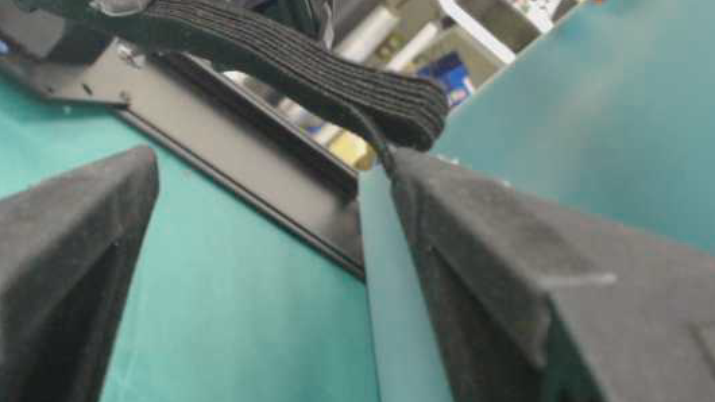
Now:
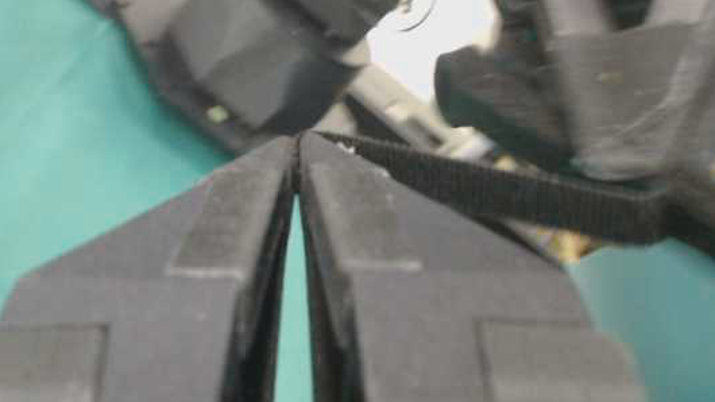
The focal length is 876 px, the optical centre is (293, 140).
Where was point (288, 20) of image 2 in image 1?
out of view
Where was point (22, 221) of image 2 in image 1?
out of view
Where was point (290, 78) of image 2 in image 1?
hidden
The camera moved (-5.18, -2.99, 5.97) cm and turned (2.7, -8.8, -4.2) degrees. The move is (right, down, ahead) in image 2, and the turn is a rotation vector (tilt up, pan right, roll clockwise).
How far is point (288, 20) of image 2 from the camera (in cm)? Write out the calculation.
Same point in image 1: out of view, so can't triangulate
Depth: about 55.4 cm
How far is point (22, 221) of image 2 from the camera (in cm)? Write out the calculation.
Same point in image 1: out of view, so can't triangulate
Depth: about 41.5 cm
